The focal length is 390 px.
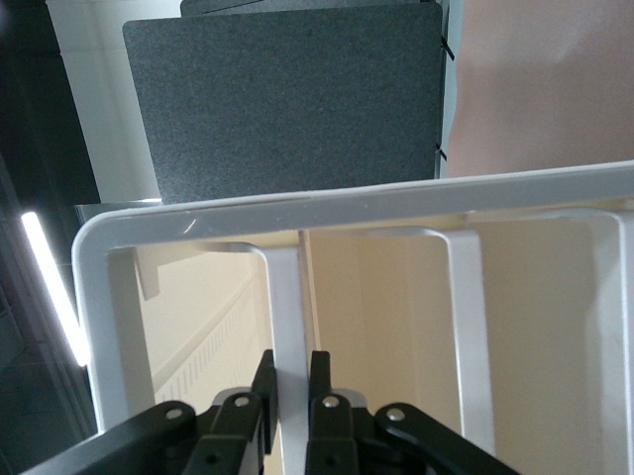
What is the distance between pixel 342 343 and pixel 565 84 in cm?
27.8

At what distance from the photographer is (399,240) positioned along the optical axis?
0.707 feet

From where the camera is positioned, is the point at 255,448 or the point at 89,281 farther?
the point at 89,281

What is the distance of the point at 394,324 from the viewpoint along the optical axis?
22.6 cm

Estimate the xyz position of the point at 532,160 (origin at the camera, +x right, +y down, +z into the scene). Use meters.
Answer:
(0.202, -0.077, 0.362)

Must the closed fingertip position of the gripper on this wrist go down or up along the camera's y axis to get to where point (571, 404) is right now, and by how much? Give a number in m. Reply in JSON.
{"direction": "down", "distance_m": 0.019}

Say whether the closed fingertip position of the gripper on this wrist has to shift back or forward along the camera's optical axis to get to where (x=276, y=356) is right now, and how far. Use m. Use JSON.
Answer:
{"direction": "back", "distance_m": 0.023}

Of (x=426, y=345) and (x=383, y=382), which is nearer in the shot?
(x=426, y=345)

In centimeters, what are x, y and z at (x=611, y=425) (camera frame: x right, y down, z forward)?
(12.5, 7.9, 16.4)

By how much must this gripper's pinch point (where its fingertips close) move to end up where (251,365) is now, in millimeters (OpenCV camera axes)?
(-55, 55, 197)

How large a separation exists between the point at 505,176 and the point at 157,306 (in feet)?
0.49

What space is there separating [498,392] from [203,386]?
0.572 ft

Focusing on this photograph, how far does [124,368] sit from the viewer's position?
0.13 metres

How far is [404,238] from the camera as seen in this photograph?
0.21 m

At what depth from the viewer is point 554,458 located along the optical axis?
0.21 metres

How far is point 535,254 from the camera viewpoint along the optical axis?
0.19 meters

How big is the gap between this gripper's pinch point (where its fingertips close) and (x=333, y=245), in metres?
0.08

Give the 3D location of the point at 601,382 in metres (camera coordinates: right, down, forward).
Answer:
(0.124, 0.062, 0.167)

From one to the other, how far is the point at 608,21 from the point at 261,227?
0.967 feet

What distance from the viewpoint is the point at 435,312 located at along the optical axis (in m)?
0.20

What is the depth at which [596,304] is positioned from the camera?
16.5cm

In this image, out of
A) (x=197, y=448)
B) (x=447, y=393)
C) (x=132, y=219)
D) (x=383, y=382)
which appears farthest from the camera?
(x=383, y=382)

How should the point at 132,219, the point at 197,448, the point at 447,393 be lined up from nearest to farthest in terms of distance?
the point at 197,448 < the point at 132,219 < the point at 447,393

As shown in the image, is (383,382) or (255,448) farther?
(383,382)

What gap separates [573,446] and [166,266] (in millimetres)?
219

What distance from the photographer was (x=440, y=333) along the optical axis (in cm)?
19.4

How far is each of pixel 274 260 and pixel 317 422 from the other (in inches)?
2.20
